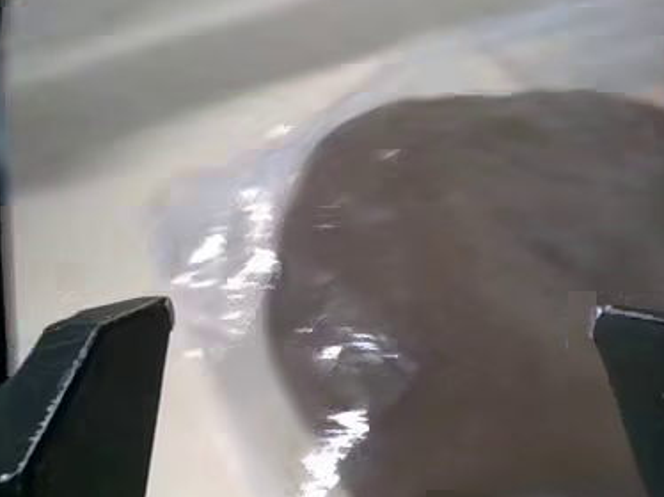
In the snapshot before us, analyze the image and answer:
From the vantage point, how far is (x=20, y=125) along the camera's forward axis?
33.5 centimetres

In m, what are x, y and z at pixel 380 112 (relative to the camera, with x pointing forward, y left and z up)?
(0.273, -0.019, 0.052)

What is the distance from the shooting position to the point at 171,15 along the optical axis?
379 mm

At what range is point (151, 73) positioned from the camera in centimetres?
34.4

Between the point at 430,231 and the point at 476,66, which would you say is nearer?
the point at 430,231

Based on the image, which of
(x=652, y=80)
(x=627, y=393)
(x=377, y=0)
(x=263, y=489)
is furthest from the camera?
(x=377, y=0)

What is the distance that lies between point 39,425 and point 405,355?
0.482 feet

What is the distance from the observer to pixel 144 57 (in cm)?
35.5

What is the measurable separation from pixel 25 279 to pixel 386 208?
0.457 feet

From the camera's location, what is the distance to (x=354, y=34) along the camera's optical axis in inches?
13.14

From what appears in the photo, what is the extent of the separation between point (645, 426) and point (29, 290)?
0.229 meters

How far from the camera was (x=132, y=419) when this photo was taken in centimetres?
8.1

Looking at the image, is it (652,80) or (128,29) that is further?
(128,29)

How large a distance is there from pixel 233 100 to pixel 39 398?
10.35 inches

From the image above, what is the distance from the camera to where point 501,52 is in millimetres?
302

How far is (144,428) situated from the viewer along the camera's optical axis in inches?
3.39

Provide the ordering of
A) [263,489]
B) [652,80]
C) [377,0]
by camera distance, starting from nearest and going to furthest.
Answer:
[263,489] < [652,80] < [377,0]

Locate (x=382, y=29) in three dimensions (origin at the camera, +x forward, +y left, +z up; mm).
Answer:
(333, -24, 102)

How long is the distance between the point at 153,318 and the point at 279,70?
0.247 metres

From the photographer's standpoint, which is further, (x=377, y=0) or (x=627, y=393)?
(x=377, y=0)

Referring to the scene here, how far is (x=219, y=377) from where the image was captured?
0.703 ft

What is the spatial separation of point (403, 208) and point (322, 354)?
0.176ft

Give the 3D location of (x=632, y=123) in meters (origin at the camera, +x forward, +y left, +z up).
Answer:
(0.243, -0.103, 0.043)
